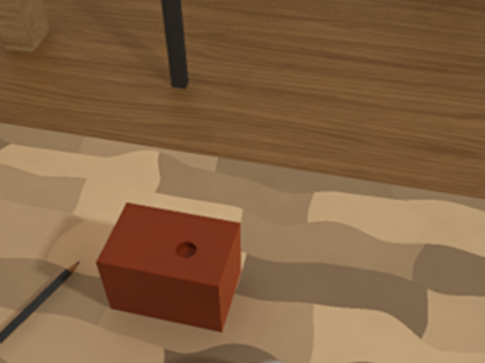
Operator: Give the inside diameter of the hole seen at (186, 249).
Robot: 15 mm
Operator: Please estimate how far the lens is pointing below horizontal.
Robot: 45 degrees
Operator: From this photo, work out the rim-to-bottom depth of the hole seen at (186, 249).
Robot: 6 mm
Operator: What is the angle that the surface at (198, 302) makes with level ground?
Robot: 90 degrees
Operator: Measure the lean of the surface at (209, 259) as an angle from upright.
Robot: 90 degrees
